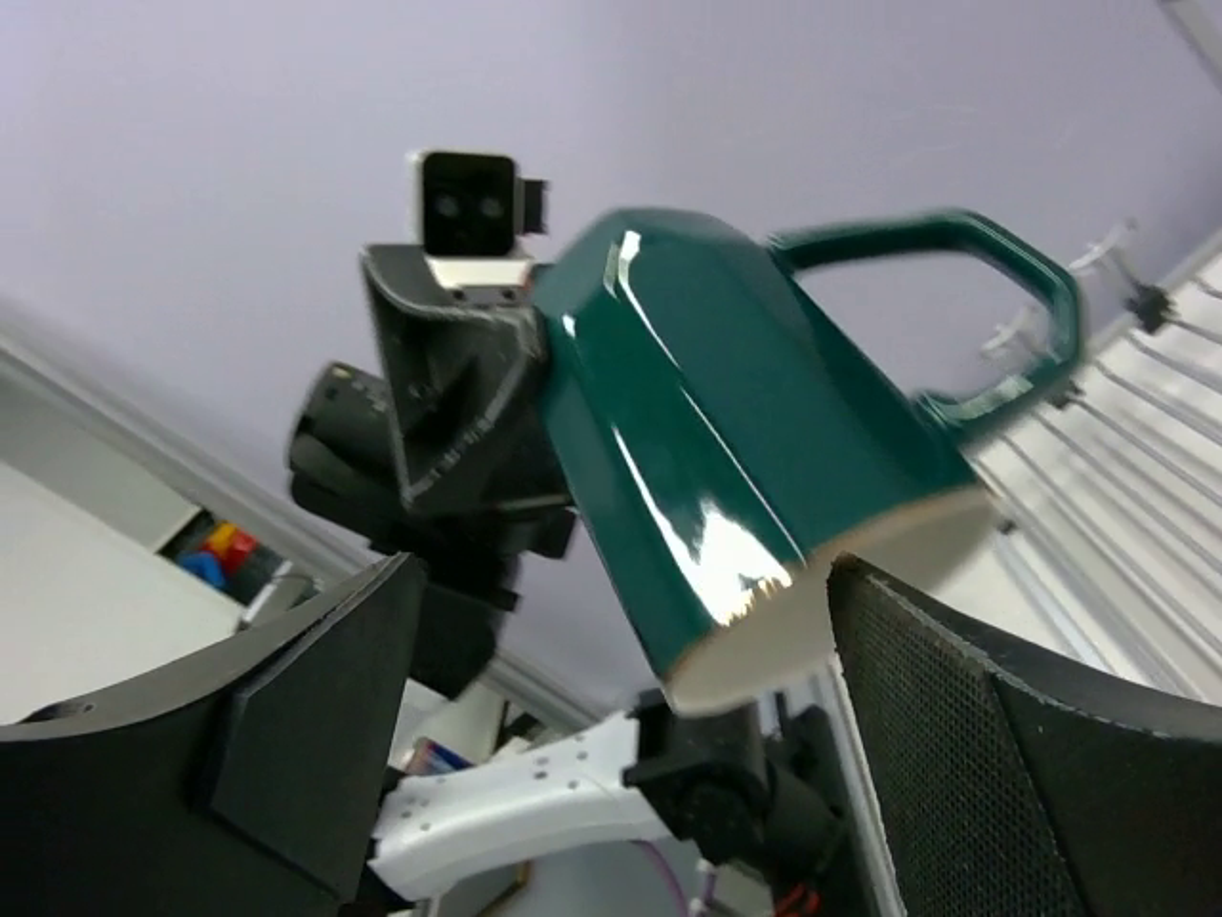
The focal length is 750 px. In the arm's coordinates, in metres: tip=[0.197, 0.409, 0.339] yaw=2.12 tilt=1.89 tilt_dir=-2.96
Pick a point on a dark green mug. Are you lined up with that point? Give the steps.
Dark green mug: at (736, 447)
Spot straight below the gripper: (630, 569)
Gap right in the image ~ 0.034 m
Gap up in the image ~ -0.001 m
Image right, in the arm's axes = (cos(yaw), sin(yaw)) = (cos(2.12), sin(2.12)) = (-0.522, 0.853)
Image up, in the arm's axes = (-sin(yaw), cos(yaw)) = (-0.853, -0.522)
Move = gap right * image right + gap up * image up = 0.034 * (-0.522, 0.853) + (-0.001) * (-0.853, -0.522) = (-0.017, 0.030) m
Goal = tip + move = (0.197, 0.409) + (-0.017, 0.030) = (0.180, 0.439) m
Length of the move = sqrt((-0.017)**2 + 0.030**2) = 0.034 m
Lined up (within 0.02 m)? 0.034 >= 0.02, so no
